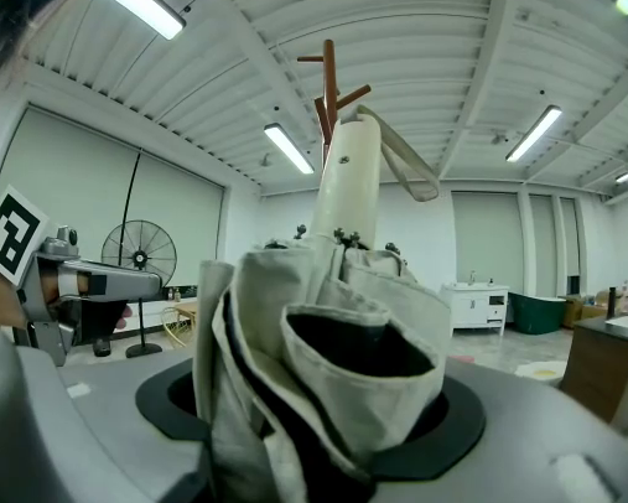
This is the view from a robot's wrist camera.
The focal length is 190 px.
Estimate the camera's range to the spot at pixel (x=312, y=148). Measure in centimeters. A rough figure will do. ~268 centimeters
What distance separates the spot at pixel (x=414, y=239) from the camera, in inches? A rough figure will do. ~121 inches
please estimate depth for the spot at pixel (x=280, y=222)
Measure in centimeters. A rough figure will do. ~402 centimeters
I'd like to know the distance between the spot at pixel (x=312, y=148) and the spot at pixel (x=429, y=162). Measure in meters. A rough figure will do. ~2.00 meters
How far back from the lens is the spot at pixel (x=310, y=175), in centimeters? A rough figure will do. ~358 centimeters
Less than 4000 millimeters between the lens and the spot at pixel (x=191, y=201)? yes
